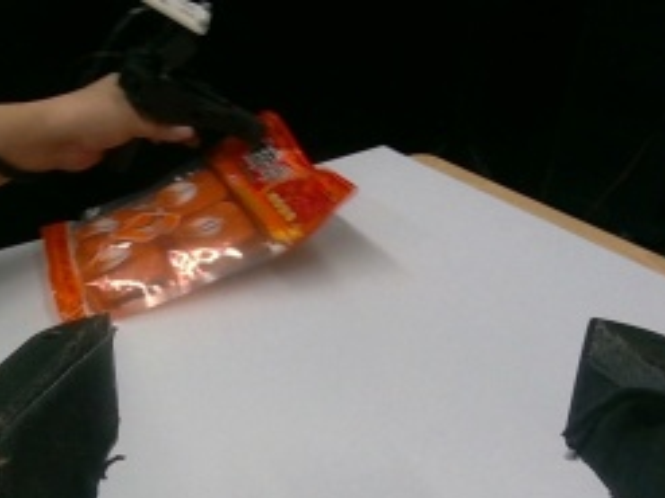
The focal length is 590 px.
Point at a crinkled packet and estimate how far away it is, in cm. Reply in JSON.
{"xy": [240, 205], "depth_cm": 52.1}
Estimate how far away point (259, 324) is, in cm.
44.4
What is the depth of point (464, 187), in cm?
61.9
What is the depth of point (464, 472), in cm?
32.5
